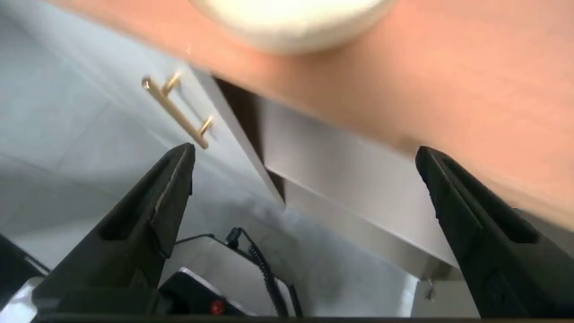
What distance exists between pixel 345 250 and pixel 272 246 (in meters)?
0.219

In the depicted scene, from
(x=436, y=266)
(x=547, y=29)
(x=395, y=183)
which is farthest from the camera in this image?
(x=436, y=266)

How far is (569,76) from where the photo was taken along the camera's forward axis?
15.3 centimetres

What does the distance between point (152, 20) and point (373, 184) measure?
0.388 m

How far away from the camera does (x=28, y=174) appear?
0.540 meters

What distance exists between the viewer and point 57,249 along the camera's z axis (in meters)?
0.739

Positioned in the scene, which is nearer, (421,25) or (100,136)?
(421,25)

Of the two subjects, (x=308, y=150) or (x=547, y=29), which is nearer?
(x=547, y=29)

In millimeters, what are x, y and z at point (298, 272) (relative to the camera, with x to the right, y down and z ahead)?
(34, 326, 849)

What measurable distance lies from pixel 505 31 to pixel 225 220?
0.870 meters

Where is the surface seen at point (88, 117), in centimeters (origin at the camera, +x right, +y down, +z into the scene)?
(-39.2, -8.6, 57.2)

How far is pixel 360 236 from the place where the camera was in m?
0.710

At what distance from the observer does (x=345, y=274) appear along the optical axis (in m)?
0.828

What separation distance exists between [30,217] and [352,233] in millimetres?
725

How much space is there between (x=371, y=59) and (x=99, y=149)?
2.120 ft

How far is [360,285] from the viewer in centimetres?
81.2

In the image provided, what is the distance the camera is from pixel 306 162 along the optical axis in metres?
0.510

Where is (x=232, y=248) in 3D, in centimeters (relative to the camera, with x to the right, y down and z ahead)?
(-11.3, 18.6, 61.2)

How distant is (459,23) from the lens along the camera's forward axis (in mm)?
173

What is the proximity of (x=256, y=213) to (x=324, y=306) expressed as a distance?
334mm

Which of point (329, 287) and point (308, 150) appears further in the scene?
point (329, 287)

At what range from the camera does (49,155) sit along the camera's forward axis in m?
0.550

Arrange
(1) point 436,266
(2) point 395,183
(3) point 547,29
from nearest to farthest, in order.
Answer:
(3) point 547,29 → (2) point 395,183 → (1) point 436,266
